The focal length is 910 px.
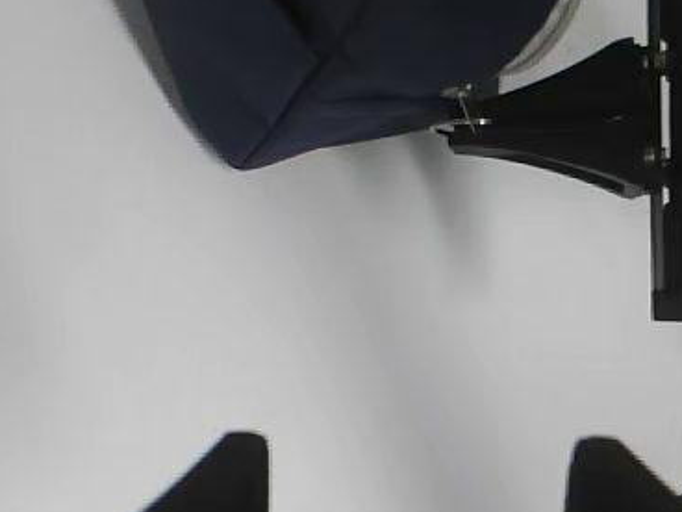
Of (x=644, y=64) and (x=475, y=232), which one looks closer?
(x=644, y=64)

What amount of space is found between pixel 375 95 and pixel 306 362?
0.394 feet

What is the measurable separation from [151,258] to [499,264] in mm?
159

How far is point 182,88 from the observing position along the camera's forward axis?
14.79 inches

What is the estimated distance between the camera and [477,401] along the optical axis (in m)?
0.404

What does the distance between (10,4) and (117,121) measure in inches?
2.32

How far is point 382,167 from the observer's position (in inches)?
16.24

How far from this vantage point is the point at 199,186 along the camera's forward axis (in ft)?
1.253

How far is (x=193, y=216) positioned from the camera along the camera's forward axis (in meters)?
0.378

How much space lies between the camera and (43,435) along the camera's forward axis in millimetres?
339

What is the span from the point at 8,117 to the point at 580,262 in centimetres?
25.9

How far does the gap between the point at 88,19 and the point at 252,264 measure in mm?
118

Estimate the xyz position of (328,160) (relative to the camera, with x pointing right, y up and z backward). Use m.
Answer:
(-0.005, 0.042, -0.405)

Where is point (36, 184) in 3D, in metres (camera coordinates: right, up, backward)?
(-0.115, 0.027, -0.359)

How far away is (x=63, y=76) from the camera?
0.373m

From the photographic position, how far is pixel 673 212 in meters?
0.274

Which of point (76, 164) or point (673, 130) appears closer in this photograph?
point (673, 130)

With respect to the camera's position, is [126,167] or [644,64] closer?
[644,64]

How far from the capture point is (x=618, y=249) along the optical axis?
1.451 feet

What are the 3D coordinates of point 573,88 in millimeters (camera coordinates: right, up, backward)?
(76, 55, -295)

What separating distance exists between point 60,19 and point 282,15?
0.118 m
